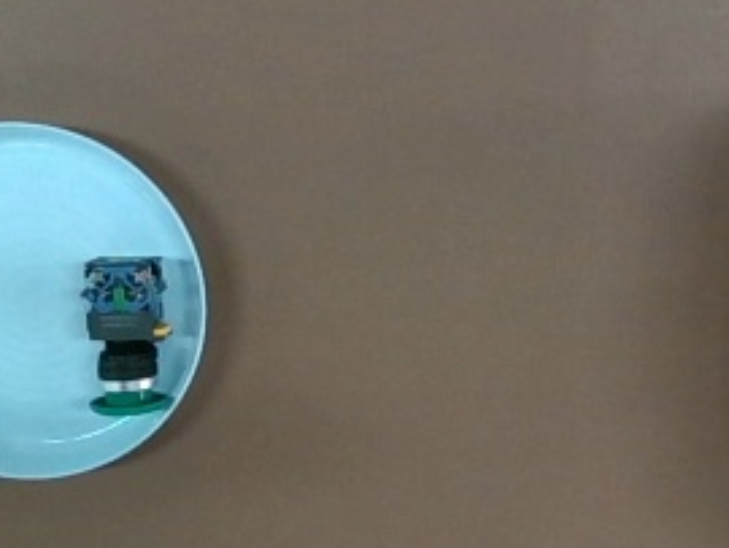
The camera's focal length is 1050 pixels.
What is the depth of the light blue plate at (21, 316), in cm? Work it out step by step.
Physical size ≈ 18.1 cm
Edges: (21, 125), (21, 476)
Size in pixels = 476 - 125 = 351 px
Distance = focal length · physical size / size in pixels = 1050 · 18.1 / 351 = 54.1 cm
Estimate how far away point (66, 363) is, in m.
0.545
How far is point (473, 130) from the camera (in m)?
0.539
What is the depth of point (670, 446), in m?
0.569
